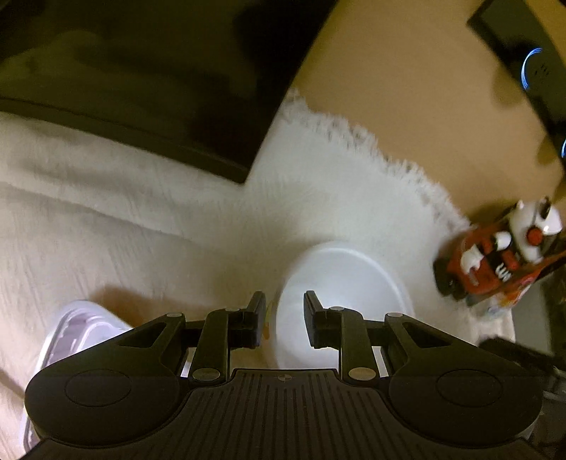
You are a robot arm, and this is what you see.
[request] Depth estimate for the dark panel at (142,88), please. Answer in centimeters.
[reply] 13.0 cm
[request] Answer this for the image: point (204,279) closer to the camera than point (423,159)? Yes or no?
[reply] Yes
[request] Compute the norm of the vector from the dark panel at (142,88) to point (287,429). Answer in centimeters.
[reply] 18.0 cm
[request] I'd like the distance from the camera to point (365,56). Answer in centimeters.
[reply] 21.1 cm
